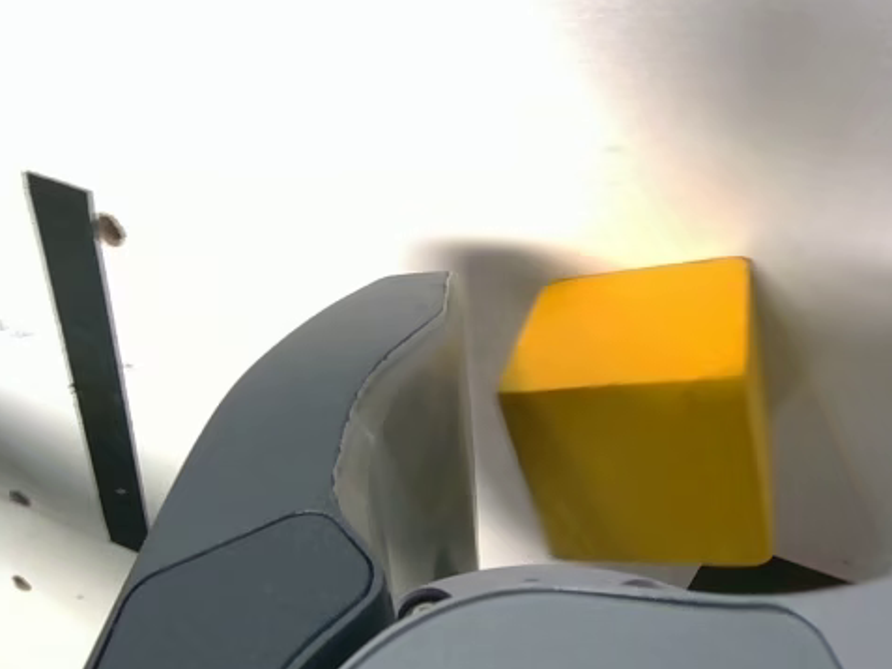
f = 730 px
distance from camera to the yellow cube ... 4.6 inches.
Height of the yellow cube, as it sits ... 1.7 inches.
